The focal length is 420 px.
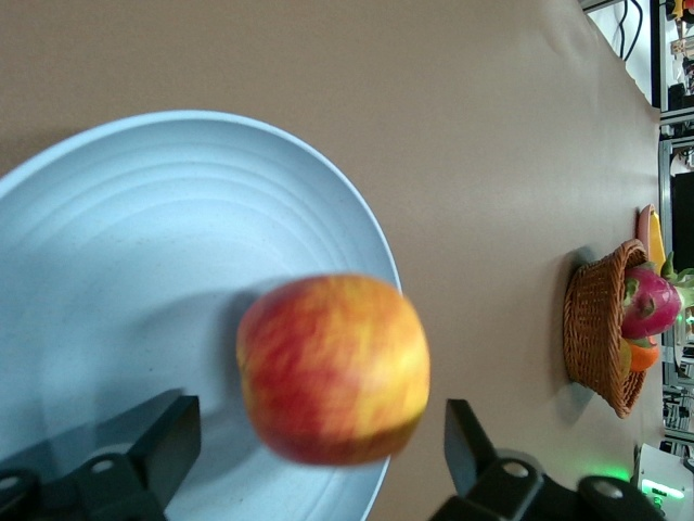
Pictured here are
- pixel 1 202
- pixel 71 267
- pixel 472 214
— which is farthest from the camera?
pixel 472 214

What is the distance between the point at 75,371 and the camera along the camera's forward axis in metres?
0.13

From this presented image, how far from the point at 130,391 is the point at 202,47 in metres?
0.14

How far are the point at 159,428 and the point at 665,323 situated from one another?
0.66m

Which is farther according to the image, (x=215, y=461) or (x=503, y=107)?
(x=503, y=107)

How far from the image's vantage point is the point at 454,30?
34.0 cm

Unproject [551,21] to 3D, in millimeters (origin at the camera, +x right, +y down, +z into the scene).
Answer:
(258, -314, 536)

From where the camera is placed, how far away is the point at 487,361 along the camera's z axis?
0.38 metres

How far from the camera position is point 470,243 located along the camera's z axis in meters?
0.35

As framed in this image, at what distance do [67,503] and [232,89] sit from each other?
0.16 metres

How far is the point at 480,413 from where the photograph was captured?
366mm

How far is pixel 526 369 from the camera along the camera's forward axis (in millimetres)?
455

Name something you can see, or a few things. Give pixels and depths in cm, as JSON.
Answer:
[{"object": "blue plate", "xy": [131, 240], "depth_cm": 14.5}, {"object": "apple", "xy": [331, 364], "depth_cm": 13.3}]

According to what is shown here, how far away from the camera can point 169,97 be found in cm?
16.1

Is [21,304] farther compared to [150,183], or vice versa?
[150,183]

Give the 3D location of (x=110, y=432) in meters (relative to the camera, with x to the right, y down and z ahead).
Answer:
(-0.081, 0.056, 0.140)

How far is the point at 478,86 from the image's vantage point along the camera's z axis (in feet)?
1.22

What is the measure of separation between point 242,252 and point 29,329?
7.9 cm
